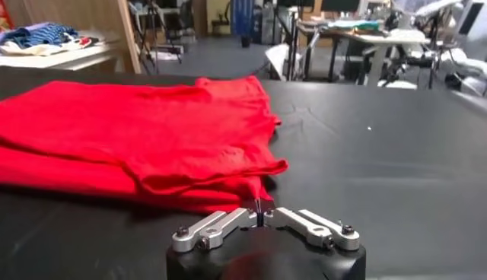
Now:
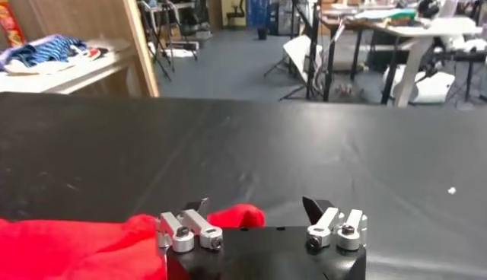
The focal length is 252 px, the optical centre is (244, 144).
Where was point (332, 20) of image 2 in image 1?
[309, 29]
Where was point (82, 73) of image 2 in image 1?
[74, 58]
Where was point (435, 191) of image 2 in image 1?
[356, 129]
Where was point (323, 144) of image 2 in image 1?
[282, 104]
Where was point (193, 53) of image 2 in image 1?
[178, 57]
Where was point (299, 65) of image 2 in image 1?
[278, 69]
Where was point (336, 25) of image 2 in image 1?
[312, 32]
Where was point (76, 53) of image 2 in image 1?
[68, 40]
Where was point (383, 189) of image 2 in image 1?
[320, 127]
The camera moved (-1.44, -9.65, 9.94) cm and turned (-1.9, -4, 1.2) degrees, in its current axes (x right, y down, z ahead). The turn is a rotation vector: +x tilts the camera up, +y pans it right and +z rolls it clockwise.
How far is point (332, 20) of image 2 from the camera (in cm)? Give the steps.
Match in image 1: (309, 29)
Lens distortion: small
Corrected for the turn = (309, 29) rotated by (1.9, 4, -1.2) degrees = (327, 15)
Disparity in x = 327 - 332 = -5 px, too small to triangulate
Estimated depth ≈ 193.1 cm
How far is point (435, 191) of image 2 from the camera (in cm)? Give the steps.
Match in image 1: (356, 129)
Lens distortion: small
Corrected for the turn = (356, 129) rotated by (1.9, 4, -1.2) degrees = (378, 117)
Disparity in y = 117 - 191 = -74 px
Pixels from centre = 117 - 144 = -27 px
Depth = (focal length × move down - pixels from centre × move ahead) / disparity = (252 × (-9.65) - (-27) × 9.94) / (-74) = (-2431.8 - (-268.38)) / (-74) = -2163.42 / (-74) = 29.2 cm
